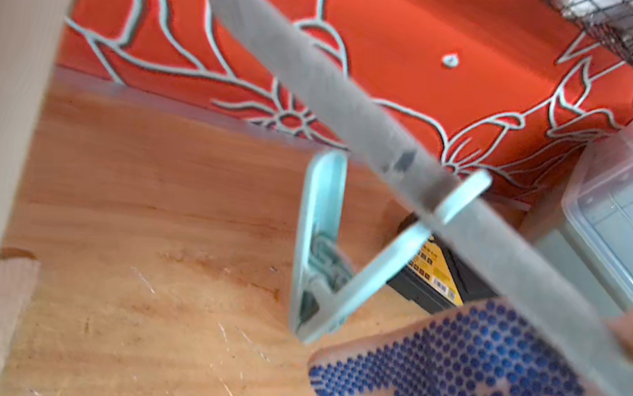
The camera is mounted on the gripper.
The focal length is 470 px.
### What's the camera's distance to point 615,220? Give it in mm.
470 mm

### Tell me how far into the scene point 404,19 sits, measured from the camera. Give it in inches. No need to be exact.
17 in

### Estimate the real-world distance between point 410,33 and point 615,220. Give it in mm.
288 mm

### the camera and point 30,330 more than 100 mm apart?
Yes

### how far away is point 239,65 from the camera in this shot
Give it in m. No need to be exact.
0.44 m

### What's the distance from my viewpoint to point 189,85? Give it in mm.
449 mm

